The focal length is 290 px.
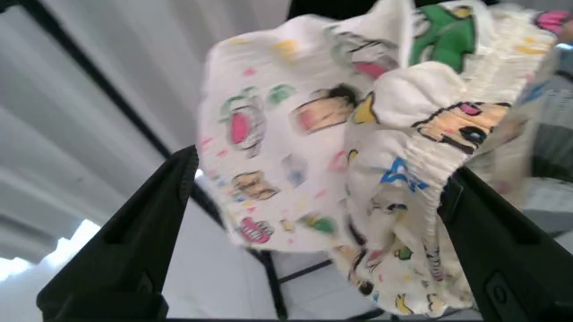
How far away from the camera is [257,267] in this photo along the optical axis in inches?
45.78

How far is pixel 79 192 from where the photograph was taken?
1.179 metres

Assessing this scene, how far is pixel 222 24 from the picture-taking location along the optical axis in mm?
899

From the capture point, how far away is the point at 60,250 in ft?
4.395

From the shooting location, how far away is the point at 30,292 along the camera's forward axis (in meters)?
1.252

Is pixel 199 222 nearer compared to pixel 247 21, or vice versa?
pixel 247 21

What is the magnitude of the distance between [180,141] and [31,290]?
0.935 m

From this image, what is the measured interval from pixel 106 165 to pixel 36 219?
1.175 feet

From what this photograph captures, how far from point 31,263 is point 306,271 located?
1.227 meters

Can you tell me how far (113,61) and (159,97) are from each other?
0.639 feet

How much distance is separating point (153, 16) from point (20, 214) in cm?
96.0

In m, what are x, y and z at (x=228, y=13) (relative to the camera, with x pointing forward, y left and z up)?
(0.876, 0.166, 0.449)

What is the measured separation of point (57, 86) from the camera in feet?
2.890

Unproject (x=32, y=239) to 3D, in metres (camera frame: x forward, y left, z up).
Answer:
(1.231, 1.078, -0.336)

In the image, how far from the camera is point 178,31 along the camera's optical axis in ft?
2.874

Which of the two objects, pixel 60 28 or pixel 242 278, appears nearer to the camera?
pixel 60 28

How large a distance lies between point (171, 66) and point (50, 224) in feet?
2.968

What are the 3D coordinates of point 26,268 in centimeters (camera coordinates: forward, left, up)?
(132.1, 118.4, -49.6)

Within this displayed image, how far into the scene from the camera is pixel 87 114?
0.999 m

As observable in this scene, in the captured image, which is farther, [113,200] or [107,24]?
[113,200]

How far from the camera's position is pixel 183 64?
0.971m
